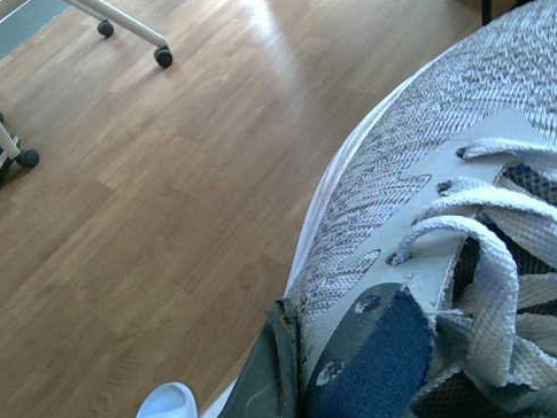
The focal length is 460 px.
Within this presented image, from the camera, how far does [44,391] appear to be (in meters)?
0.739

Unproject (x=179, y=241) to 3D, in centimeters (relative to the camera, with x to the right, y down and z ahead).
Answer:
(-18.4, 6.1, 84.5)

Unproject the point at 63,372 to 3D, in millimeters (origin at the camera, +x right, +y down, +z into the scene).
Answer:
(-362, 276, 747)

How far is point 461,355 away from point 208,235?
2.495 feet

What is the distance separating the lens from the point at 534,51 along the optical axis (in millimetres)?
138

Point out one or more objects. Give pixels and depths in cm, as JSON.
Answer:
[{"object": "grey sneaker", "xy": [462, 140], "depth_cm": 11.8}]

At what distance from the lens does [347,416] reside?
6.1 cm

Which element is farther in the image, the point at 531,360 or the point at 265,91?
the point at 265,91

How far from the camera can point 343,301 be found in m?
0.084

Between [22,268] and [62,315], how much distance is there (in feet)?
0.681

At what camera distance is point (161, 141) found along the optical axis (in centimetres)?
108.3

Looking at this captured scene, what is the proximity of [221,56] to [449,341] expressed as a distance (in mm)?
1258

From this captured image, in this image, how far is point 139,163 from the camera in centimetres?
105.4

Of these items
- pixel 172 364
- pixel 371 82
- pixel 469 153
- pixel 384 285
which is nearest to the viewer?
pixel 384 285

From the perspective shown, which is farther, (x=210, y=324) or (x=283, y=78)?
(x=283, y=78)

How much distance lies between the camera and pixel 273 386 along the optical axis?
0.232 feet

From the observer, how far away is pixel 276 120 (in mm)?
980

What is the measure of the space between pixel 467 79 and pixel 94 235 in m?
0.923
